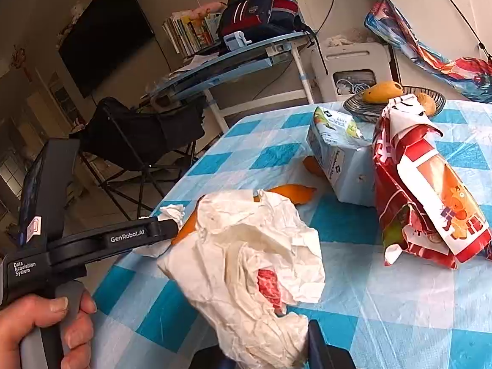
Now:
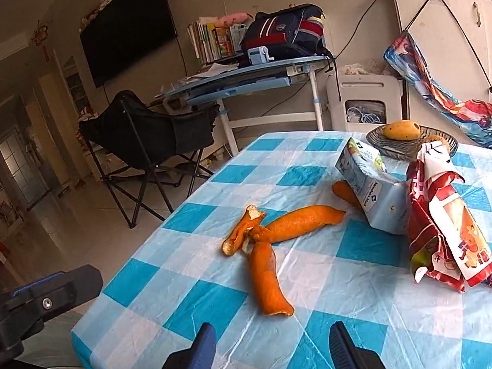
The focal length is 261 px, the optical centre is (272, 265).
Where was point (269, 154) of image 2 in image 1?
[246, 138]
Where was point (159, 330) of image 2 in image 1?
[132, 336]
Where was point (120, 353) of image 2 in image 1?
[102, 361]
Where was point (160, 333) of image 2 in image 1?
[133, 339]
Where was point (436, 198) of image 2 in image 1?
[406, 158]
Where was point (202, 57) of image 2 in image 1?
[182, 51]
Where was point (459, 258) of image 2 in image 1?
[443, 229]
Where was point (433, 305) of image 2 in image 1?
[416, 288]
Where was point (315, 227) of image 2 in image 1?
hidden
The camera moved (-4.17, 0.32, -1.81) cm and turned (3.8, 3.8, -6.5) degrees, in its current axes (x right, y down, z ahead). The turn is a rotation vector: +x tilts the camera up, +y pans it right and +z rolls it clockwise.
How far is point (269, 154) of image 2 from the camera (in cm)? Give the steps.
Match in image 1: (246, 138)
Lens distortion: too large to triangulate
Depth by eye ≈ 40.3 cm
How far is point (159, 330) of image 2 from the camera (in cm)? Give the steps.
Match in image 1: (132, 336)
Lens distortion: too large to triangulate
Depth by eye ≈ 19.3 cm
